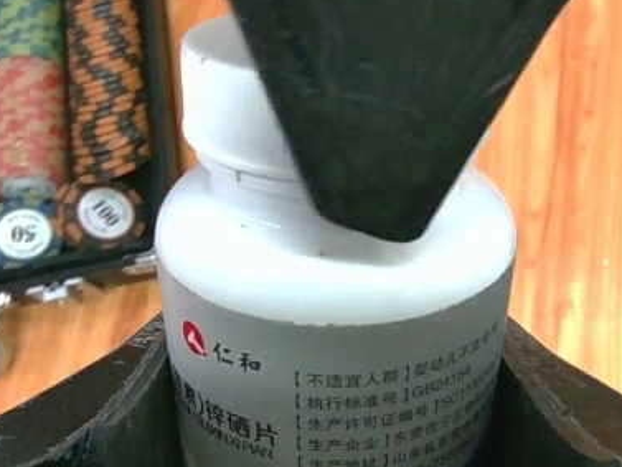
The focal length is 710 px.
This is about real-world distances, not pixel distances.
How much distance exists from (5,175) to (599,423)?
0.332m

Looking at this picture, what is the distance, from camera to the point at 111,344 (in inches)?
14.33

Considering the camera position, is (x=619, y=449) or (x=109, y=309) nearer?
(x=619, y=449)

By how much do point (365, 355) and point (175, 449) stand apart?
1.64 inches

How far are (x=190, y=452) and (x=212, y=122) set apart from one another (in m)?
0.048

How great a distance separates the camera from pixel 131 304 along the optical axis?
368 mm

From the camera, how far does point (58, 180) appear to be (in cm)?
35.9

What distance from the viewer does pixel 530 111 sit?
0.358m

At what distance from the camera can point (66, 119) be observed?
0.376 meters

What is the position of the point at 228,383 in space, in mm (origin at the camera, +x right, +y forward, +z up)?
(-10, 88, -18)

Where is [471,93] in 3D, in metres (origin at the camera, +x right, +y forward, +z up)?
(0.015, 0.065, 0.013)

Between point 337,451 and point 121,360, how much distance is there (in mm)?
36

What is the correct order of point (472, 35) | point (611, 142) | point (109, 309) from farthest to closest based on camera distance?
point (109, 309) > point (611, 142) > point (472, 35)

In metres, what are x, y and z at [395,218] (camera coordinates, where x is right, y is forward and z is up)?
(0.009, 0.072, 0.002)

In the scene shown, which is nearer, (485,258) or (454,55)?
(454,55)

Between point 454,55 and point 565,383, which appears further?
point 565,383

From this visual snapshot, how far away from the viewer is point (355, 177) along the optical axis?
0.226 feet

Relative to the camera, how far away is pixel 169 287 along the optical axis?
0.092 meters

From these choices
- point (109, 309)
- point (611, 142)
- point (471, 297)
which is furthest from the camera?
point (109, 309)

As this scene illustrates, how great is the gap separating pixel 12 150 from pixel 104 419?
30.5cm

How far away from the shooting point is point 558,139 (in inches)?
13.82

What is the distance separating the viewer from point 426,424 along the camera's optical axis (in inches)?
3.55
